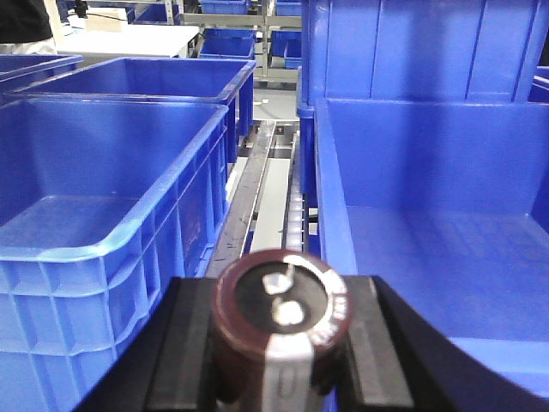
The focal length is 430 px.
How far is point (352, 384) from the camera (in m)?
0.079
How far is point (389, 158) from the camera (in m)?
0.606
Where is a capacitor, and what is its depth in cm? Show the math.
Position in the image: (280, 311)
Opposite edges: (214, 330), (346, 330)
Size in the image = 346 - 214 = 132 px
Physical size ≈ 2.5 cm
Distance from the camera = focal length · physical size / size in the image = 430 · 2.5 / 132 = 8.1 cm
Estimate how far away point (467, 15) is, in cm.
54.4
